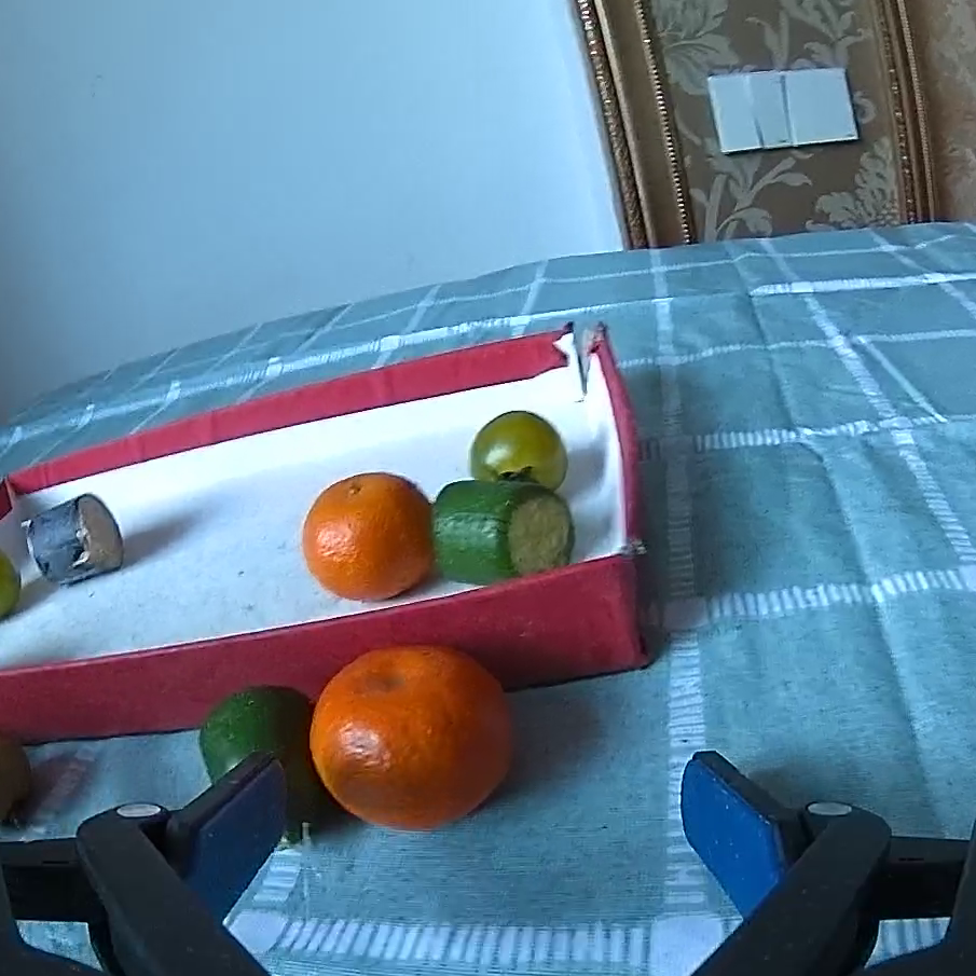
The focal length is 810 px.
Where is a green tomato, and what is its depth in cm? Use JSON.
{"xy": [512, 447], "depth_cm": 26.8}
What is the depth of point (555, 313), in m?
0.485
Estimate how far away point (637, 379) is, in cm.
36.5
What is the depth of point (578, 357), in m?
0.338
